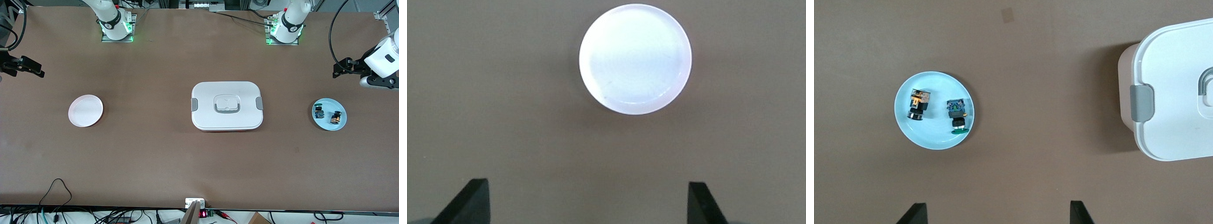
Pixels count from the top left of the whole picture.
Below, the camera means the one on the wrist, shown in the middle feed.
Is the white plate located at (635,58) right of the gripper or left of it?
Relative to my fingers, the white plate located at (635,58) is on my right.
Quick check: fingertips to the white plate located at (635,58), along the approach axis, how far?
The remaining forward travel before the fingers are even with the white plate located at (635,58) is 16.1 inches.
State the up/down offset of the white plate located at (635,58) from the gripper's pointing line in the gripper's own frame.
Measured in the wrist cam image, the white plate located at (635,58)'s vertical distance from the end effector's aim line is 1.0 inches up.
